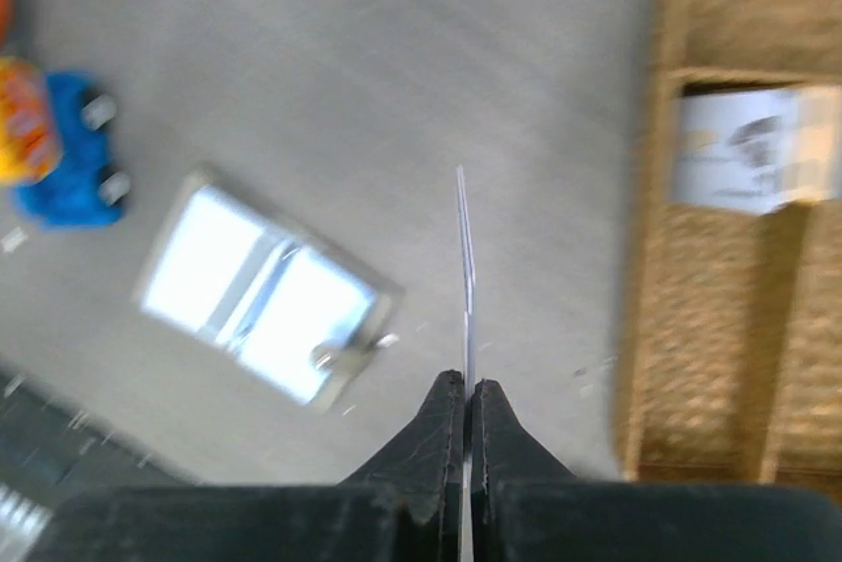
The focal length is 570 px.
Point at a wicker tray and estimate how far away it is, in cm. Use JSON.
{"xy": [829, 365], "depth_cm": 37.7}
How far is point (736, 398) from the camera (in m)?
0.388
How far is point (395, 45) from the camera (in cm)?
34.5
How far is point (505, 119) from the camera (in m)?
0.352
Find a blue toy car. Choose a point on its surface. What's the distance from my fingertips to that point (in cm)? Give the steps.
Where the fingertips would meet: at (470, 382), depth ~ 14.9 cm
Blue toy car: at (74, 200), depth ~ 36.2 cm
Ahead = object depth - fingertip depth = 36.2 - 14.9 = 21.3 cm
Right of the fingertips ~ -25.9 cm
Down from the fingertips ~ -9.2 cm
Distance = sqrt(ahead**2 + right**2 + down**2) = sqrt(21.3**2 + (-25.9)**2 + (-9.2)**2) = 34.8 cm
